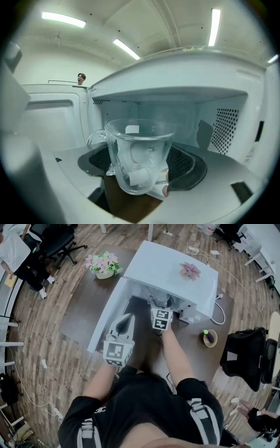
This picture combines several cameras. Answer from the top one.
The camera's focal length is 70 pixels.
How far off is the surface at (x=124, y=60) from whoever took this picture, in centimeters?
294.7 centimeters, roughly.
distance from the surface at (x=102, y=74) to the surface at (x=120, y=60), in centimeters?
I get 109.9 centimeters.
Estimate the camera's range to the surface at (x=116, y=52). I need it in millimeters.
Close to 2364 millimeters.
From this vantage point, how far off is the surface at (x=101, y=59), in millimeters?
Somewhere near 2350 millimeters.
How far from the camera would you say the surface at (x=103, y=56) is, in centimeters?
Around 222.9 centimeters.
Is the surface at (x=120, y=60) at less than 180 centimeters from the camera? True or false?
False.
